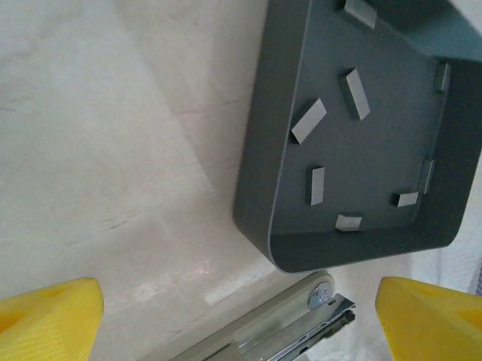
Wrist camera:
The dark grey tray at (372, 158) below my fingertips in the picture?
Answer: no
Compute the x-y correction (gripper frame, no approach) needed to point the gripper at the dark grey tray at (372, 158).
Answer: 11.8 centimeters right and 2.2 centimeters down
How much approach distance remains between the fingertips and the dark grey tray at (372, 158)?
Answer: 17.2 centimeters
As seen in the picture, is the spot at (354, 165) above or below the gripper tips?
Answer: above
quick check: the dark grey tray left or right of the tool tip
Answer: right
